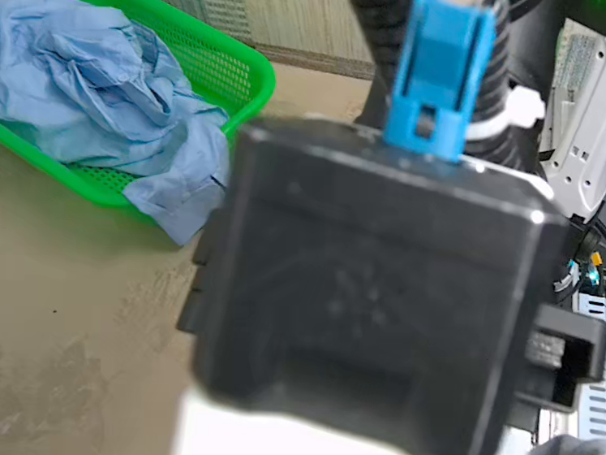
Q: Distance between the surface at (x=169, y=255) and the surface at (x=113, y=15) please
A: roughly 30.0 centimetres
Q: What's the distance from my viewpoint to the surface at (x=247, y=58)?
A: roughly 74.8 centimetres
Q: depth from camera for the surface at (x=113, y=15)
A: roughly 77.5 centimetres
